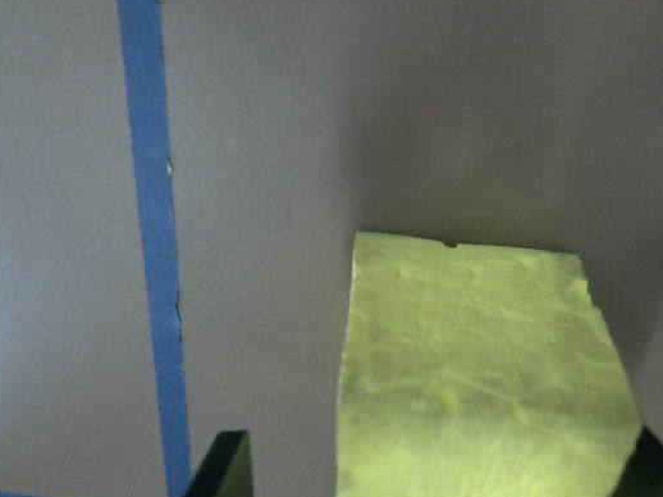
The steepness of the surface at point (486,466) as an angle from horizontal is 2°.
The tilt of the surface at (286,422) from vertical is 90°.
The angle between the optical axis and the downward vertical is 34°.
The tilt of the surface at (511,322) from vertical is 1°.
